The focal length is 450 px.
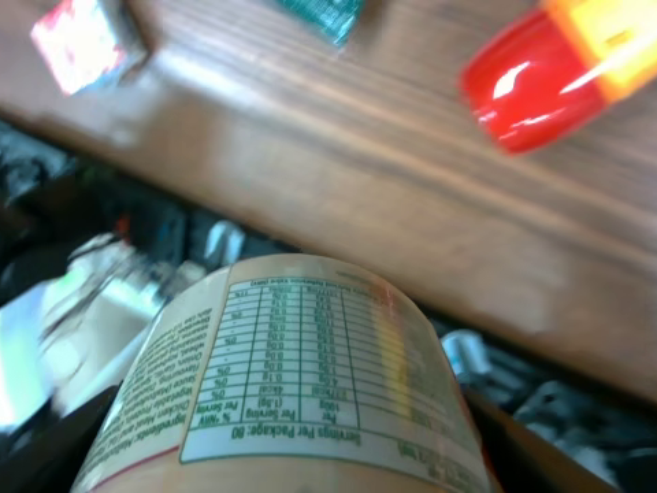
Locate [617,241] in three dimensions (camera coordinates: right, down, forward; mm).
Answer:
(178, -3, 289)

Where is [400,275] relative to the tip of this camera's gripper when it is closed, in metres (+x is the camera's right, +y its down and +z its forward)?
(0.064, -0.011, 0.261)

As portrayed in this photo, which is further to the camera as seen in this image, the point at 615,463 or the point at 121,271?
the point at 121,271

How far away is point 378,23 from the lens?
10.58 inches

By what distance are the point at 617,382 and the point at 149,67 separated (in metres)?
0.423

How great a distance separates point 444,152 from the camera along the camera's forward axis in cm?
29.5

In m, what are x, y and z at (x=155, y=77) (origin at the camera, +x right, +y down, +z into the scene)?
(-0.136, -0.133, 0.336)

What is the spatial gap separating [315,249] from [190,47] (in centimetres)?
18.1

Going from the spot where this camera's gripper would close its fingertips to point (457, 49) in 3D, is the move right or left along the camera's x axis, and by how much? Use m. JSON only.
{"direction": "right", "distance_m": 0.083}

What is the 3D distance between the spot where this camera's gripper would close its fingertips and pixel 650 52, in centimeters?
20.0

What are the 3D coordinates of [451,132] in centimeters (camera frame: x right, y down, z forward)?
(7.6, -7.2, 28.7)

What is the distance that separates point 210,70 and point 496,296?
267 mm

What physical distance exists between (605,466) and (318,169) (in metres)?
0.299

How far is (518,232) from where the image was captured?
0.306 metres

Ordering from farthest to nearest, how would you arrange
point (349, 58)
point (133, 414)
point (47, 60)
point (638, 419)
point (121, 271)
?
point (121, 271)
point (47, 60)
point (638, 419)
point (349, 58)
point (133, 414)

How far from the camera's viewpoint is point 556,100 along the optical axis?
0.203 meters

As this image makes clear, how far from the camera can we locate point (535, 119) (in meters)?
0.211

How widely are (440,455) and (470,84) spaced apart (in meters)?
0.202

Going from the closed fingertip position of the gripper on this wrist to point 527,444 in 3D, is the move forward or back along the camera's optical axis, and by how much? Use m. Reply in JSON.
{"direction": "back", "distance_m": 0.024}

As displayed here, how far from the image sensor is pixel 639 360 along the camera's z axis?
0.326m

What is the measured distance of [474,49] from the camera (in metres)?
0.260

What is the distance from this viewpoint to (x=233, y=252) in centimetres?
37.1

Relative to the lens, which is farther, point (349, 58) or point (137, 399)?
point (349, 58)

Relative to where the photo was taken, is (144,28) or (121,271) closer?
(144,28)

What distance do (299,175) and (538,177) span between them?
0.162 meters

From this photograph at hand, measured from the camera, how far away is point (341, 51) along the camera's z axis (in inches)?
11.15

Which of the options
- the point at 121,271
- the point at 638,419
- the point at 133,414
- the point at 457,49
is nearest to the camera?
the point at 133,414
